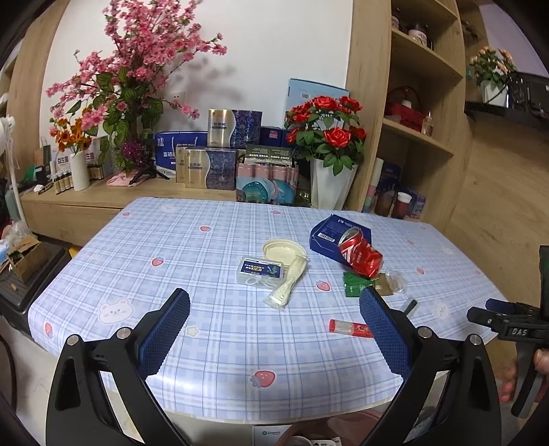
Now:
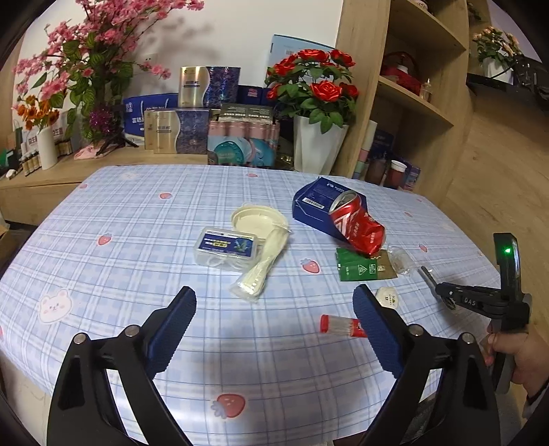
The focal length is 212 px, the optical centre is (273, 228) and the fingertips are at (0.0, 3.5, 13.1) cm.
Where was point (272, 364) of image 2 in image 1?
[294, 351]
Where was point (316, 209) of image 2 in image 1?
[328, 242]
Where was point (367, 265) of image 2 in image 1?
[367, 285]
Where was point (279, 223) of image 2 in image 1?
[299, 253]
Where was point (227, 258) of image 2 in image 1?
[261, 279]
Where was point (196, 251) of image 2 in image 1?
[238, 273]
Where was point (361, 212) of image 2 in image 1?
[364, 244]
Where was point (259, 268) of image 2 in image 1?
[285, 286]
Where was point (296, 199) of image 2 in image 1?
[312, 234]
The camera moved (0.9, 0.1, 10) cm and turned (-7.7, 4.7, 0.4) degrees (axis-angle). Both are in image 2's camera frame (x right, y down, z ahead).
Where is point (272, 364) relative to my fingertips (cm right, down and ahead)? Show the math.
In image 1: (294, 351)
Lens distortion: significant, but it mostly cancels in the depth
Without the rotation = (294, 351) rotated by (7.7, -4.7, -0.4) degrees = (276, 315)
Shift in y = 315 - 364 = -49 px
Pixels from centre = 315 - 228 = 87 px
Depth = (focal length * move down - pixels from centre * move ahead) / shift = (212 * 0.1 - 87 * 10) / (-49) = (21.2 - 870) / (-49) = -848.8 / (-49) = 17.3 cm
Right of the camera: about 0.0 cm
Down from the camera: about 13.2 cm
From the fingertips = (right, down, depth) - fingertips = (0.0, 13.2, 17.3) - (0.0, 3.5, 13.1) = (0.0, 9.7, 4.2) cm
Is that point where the fingertips would close? no
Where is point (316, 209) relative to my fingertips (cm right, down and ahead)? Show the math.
In image 1: (328, 242)
Lens distortion: small
Without the rotation = (328, 242) rotated by (7.7, -4.7, -0.4) degrees = (310, 213)
Shift in x = 310 - 316 = -6 px, too small to triangulate
Depth by eye: about 35.2 cm
Right of the camera: about 7.4 cm
Down from the camera: about -3.2 cm
From the fingertips = (right, down, depth) - fingertips = (7.4, -3.2, 35.2) - (0.0, 3.5, 13.1) = (7.4, -6.7, 22.1) cm
Is that point where the fingertips would close? no
